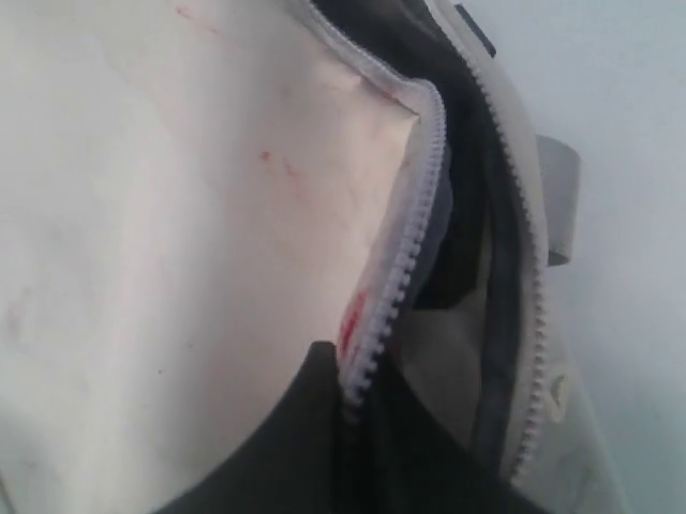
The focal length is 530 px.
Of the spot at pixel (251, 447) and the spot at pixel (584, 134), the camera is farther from the spot at pixel (584, 134).
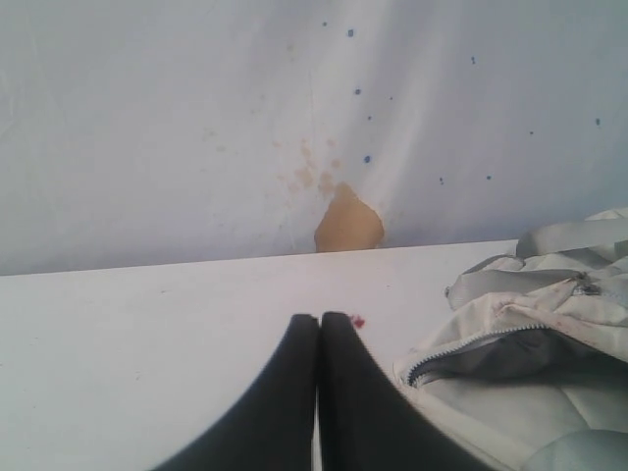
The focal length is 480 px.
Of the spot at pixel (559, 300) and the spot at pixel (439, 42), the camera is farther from the spot at pixel (439, 42).
